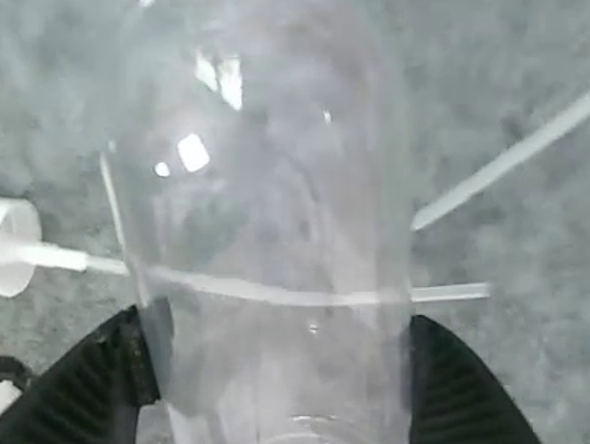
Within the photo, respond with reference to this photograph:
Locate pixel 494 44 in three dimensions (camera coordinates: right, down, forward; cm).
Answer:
(4.0, -3.6, 13.6)

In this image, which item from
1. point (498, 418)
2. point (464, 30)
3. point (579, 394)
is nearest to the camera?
point (498, 418)

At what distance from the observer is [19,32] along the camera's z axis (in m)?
0.14

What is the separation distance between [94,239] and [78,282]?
15mm

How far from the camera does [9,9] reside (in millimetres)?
136

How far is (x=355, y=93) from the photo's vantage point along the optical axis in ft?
0.44

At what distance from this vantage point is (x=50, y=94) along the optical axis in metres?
0.14

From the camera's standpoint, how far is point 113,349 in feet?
0.38

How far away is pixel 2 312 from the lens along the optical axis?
181 millimetres

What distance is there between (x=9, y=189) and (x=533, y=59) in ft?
0.40

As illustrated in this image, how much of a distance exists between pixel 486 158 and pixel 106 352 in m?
0.09

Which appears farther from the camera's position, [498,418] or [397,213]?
[397,213]

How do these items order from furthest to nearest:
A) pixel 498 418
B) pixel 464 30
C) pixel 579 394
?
pixel 579 394, pixel 464 30, pixel 498 418

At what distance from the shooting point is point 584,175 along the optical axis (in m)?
0.15

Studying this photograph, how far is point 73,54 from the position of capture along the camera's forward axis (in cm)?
14.0

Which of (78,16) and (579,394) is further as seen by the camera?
(579,394)

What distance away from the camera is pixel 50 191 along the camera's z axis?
159mm

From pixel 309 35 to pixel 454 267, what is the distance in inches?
2.70

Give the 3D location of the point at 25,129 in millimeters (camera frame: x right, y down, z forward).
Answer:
(-63, -21, 150)

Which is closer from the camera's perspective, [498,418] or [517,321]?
[498,418]

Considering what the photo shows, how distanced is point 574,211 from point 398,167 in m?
0.04

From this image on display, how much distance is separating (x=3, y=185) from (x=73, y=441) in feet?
0.28

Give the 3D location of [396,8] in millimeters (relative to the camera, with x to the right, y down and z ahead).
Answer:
(20, -42, 133)
